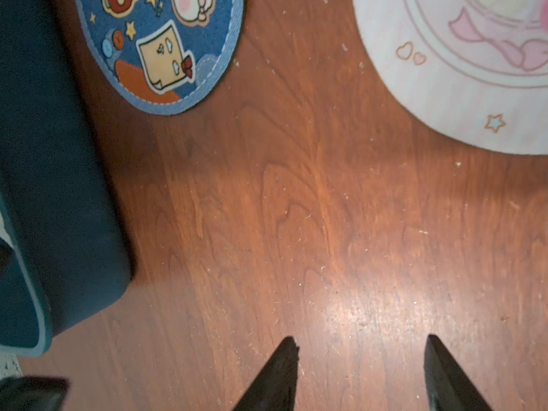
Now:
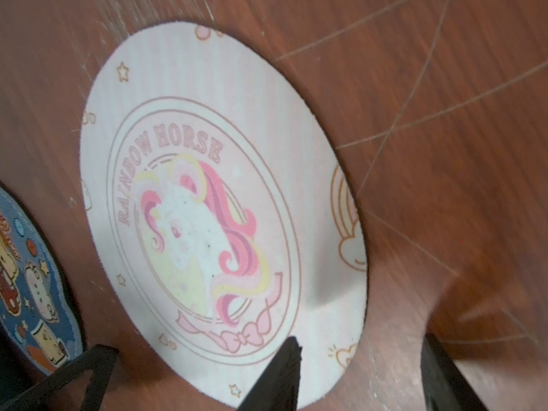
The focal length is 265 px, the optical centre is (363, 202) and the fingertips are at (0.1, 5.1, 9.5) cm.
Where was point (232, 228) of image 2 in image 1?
out of view
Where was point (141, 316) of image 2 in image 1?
[382, 18]
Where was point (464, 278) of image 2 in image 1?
out of view
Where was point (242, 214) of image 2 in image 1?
out of view
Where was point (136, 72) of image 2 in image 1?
out of view
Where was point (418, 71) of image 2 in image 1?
out of view
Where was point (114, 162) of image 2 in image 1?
out of view
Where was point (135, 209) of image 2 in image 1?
out of view
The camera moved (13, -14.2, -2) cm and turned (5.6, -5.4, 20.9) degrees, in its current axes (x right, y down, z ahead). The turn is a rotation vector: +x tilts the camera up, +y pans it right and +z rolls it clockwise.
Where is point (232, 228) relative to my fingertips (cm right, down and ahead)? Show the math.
Same point in image 1: out of view, so can't triangulate
Estimated depth: about 11.7 cm
Right of the camera = (x - centre x) * depth / focal length = (232 - 363) * 11.7 / 265 = -5.8 cm
Down from the camera = (y - centre y) * depth / focal length = (228 - 202) * 11.7 / 265 = 1.1 cm
From the fingertips = (right, down, depth) - fingertips = (-5.8, 1.1, 11.7) - (0.1, 5.1, 9.5) = (-5.9, -4.0, 2.2) cm
Would closing now pinch that exact spot? no
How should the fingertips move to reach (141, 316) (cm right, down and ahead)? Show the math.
Same point in image 1: (382, 18)
Lens distortion: small
Corrected for the turn = (382, 18) rotated by (-5.6, 5.4, -20.9) degrees = (346, 54)
Parallax in y = 54 - 316 = -262 px
Pixels from centre = 54 - 202 = -148 px
Depth = (focal length * move down - pixels from centre * move ahead) / parallax = (265 * (-14.2) - (-148) * (-2)) / (-262) = (-3763 - 296) / (-262) = -4059 / (-262) = 15.5 cm
Right of the camera: about -13.0 cm
Down from the camera: about 6.3 cm
From the fingertips = (right, down, depth) - fingertips = (-13.0, 6.3, 15.5) - (0.1, 5.1, 9.5) = (-13.1, 1.2, 6.0) cm
Would closing now pinch that exact spot? no
